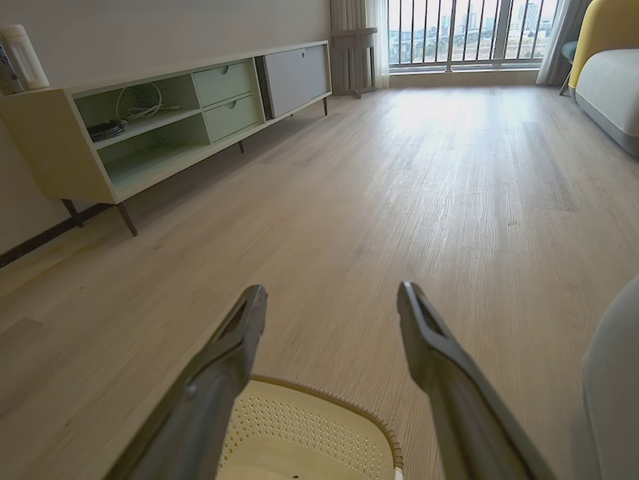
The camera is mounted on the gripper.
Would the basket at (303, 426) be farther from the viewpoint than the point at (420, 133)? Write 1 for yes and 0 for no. 0
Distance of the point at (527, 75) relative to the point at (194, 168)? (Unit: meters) 3.05 meters
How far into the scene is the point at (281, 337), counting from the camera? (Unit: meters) 0.76 meters
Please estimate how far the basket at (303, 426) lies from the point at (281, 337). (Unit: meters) 0.33 meters
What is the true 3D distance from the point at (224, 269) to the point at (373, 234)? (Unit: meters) 0.49 meters
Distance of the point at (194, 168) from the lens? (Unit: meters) 1.89 meters
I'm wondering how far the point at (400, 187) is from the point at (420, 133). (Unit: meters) 0.81 meters
